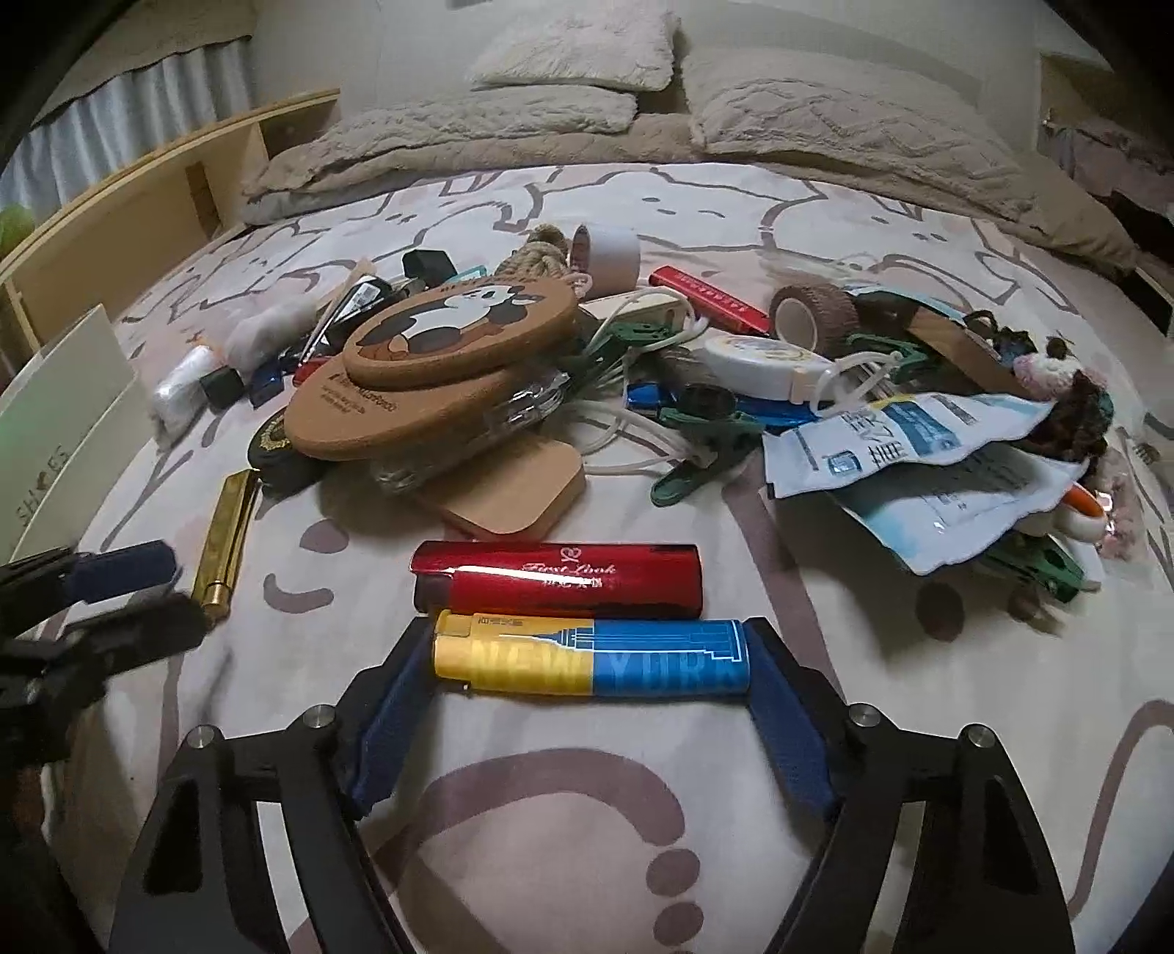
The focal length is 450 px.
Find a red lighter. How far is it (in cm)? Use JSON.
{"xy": [558, 580], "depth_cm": 11.8}
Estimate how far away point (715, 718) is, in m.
0.10
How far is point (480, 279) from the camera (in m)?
0.20
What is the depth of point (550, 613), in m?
0.12
